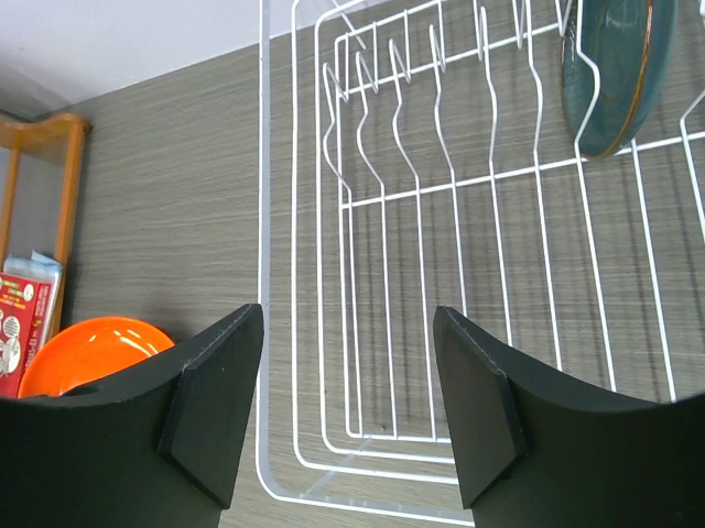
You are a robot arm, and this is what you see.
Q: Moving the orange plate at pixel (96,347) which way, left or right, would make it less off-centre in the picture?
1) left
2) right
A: 2) right
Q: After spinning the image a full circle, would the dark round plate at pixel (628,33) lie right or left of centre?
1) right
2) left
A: 1) right
